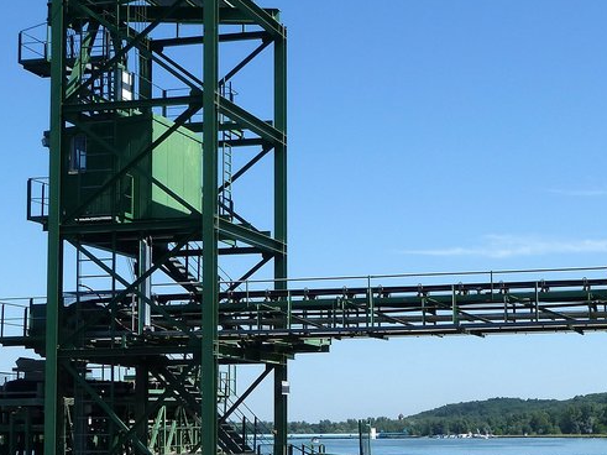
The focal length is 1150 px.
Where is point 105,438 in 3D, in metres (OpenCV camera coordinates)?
(-5.81, 6.27, 35.57)

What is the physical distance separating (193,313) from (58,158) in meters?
5.71

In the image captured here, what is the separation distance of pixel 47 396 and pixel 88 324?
2201 mm

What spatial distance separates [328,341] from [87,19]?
11714mm

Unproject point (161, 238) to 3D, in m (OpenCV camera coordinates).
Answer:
(-4.06, 0.29, 34.23)

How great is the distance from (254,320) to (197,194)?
190 inches

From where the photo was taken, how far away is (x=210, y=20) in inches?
1234

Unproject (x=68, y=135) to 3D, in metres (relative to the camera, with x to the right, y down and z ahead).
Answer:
(-6.64, -2.65, 34.06)

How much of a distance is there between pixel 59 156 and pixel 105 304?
4.34 meters

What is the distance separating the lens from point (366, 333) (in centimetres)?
3234

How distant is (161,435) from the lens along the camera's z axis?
36291mm

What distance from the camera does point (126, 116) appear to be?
33.9m

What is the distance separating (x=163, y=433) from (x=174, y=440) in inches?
26.2

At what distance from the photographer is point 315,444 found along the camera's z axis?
120 ft

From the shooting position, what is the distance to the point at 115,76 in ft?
113

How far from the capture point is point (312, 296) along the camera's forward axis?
3270 cm

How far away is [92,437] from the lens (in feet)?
115

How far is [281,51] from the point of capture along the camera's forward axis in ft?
120
